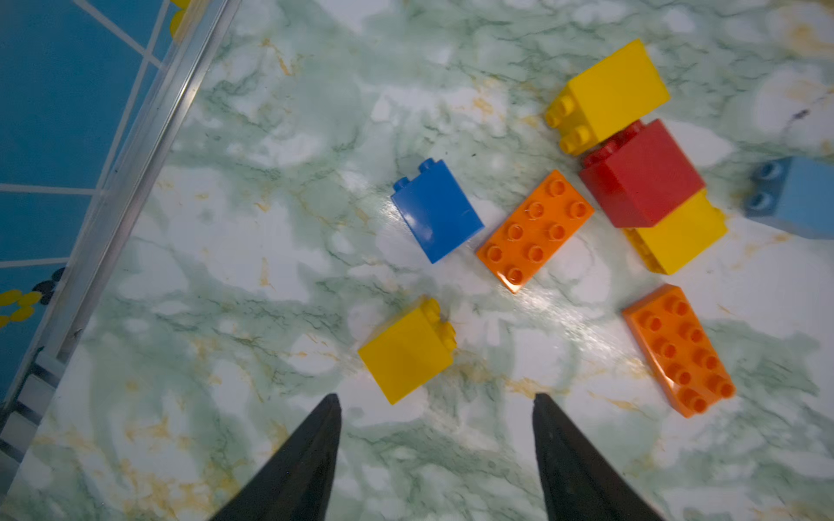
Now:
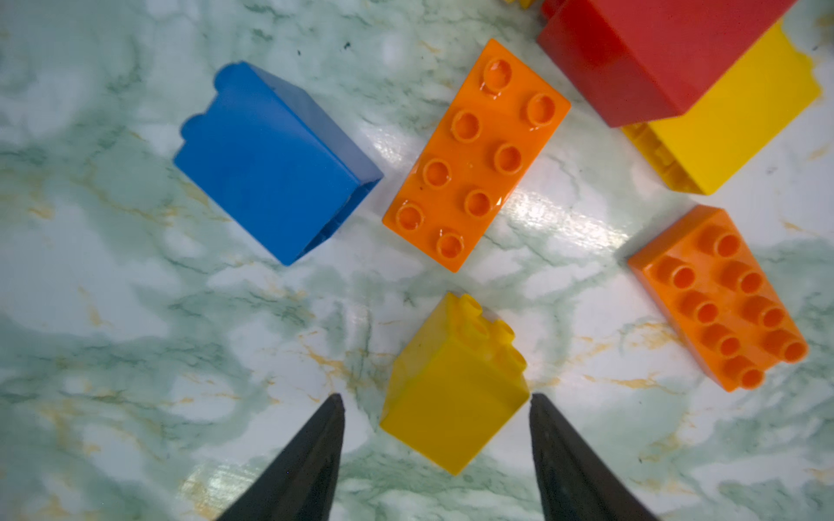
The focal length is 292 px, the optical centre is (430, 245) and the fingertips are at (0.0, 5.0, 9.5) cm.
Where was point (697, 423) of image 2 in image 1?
[666, 448]
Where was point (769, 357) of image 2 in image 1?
[710, 393]
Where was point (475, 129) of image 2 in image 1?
[541, 213]
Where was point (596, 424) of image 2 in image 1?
[593, 434]
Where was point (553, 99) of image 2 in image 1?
[585, 206]
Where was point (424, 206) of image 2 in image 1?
[505, 249]
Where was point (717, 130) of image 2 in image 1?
[673, 239]
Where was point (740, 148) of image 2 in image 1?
[685, 251]
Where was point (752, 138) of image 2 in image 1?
[692, 247]
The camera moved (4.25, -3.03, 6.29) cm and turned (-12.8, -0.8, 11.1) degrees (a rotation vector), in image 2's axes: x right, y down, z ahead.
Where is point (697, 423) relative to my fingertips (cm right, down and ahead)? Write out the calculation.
Match in image 1: (666, 448)
Lens distortion: small
With the camera's turn undone = (666, 448) rotated by (12.8, 0.8, -11.1) degrees = (674, 322)
Disparity in y = 322 - 423 = -101 px
Pixels from centre = 322 - 245 = 77 px
Depth = (focal length * move down - pixels from centre * move ahead) / disparity = (292 * (-3.03) - 77 * 6.29) / (-101) = (-884.76 - 484.33) / (-101) = -1369.09 / (-101) = 13.6 cm
Right of the camera ≈ 12.5 cm
Down from the camera ≈ 7.9 cm
Offset = (right, down, depth) - fingertips = (12.5, 7.9, 13.6) - (0.0, 5.0, 9.5) = (12.5, 2.9, 4.1) cm
If I closed now, would that point be between the fingertips? no
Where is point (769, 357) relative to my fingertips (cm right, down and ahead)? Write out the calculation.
Match in image 1: (710, 393)
Lens distortion: small
With the camera's turn undone = (710, 393) rotated by (12.8, 0.8, -11.1) degrees = (716, 268)
Disparity in y = 268 - 357 = -89 px
Pixels from centre = 268 - 245 = 23 px
Depth = (focal length * move down - pixels from centre * move ahead) / disparity = (292 * (-3.03) - 23 * 6.29) / (-89) = (-884.76 - 144.67) / (-89) = -1029.43 / (-89) = 11.6 cm
Right of the camera ≈ 13.5 cm
Down from the camera ≈ 4.2 cm
Offset = (right, down, depth) - fingertips = (13.5, 4.2, 11.6) - (0.0, 5.0, 9.5) = (13.5, -0.8, 2.1) cm
If I closed now, would that point be between the fingertips? no
